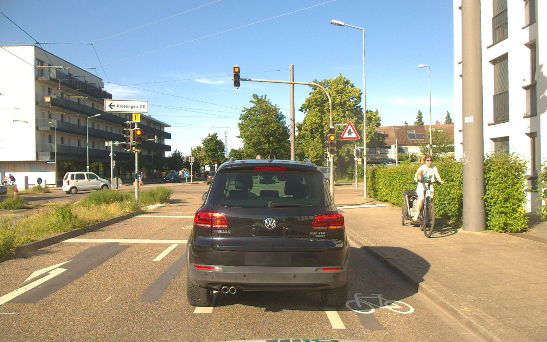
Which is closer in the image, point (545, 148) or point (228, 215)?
point (228, 215)

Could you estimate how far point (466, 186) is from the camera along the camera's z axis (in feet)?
35.8

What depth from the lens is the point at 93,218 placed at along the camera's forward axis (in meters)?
12.8

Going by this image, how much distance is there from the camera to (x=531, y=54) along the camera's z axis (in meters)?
15.4

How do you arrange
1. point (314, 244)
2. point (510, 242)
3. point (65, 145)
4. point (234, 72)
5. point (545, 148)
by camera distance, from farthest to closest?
point (65, 145) > point (234, 72) > point (545, 148) > point (510, 242) > point (314, 244)

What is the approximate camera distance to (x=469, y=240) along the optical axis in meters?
9.37

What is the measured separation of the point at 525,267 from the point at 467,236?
3200 mm

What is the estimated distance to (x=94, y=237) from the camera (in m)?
10.6

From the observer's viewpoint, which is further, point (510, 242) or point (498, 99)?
point (498, 99)

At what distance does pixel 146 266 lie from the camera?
7.41 m

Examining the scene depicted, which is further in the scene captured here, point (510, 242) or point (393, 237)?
point (393, 237)

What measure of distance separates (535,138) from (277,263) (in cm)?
1364

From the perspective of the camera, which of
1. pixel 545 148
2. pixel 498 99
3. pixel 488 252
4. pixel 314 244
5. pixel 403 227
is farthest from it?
pixel 498 99

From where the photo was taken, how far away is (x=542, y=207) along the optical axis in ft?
28.2

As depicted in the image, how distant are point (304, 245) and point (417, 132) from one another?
73790 mm

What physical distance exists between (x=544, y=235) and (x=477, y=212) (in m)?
1.52

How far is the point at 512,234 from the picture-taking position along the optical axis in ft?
32.8

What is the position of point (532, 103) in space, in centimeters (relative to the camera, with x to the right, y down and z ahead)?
(838, -204, 1517)

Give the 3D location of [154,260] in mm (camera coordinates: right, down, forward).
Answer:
(-2123, 1516, 7919)

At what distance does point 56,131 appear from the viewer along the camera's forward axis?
55.5 meters

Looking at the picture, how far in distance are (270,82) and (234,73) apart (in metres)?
1.57

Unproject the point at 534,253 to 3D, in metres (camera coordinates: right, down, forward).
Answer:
(4.32, 1.37, 7.76)

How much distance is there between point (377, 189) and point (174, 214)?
31.9 feet
